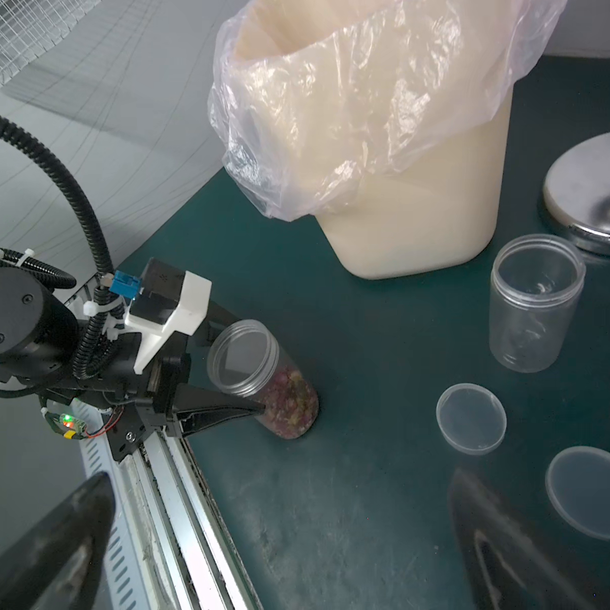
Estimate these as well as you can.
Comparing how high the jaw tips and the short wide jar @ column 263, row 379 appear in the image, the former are lower.
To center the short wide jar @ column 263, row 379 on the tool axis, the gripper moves 0.015 metres to the left and 0.093 metres down.
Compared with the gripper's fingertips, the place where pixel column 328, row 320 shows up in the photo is higher.
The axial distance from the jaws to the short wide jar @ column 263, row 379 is 0.159 metres.
